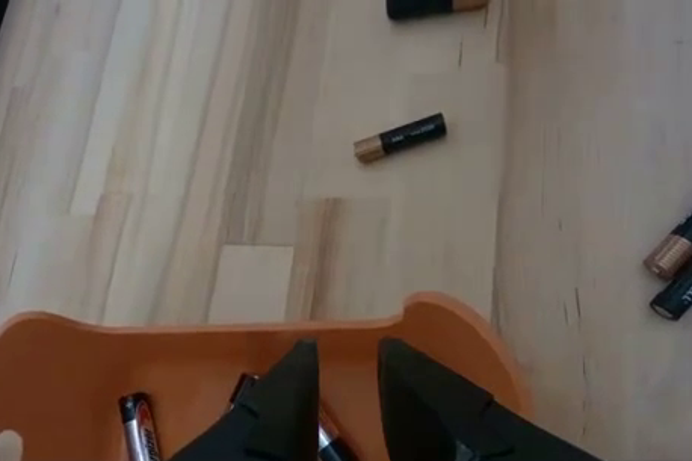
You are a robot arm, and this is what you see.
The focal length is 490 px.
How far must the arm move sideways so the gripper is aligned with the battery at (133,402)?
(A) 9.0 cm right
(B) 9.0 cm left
B
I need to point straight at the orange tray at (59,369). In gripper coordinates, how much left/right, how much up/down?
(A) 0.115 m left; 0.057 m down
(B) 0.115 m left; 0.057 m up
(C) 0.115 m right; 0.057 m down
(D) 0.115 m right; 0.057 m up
A
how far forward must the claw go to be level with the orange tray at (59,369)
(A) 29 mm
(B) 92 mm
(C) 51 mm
B
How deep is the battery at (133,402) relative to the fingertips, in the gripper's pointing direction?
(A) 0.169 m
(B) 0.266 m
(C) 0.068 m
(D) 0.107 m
D
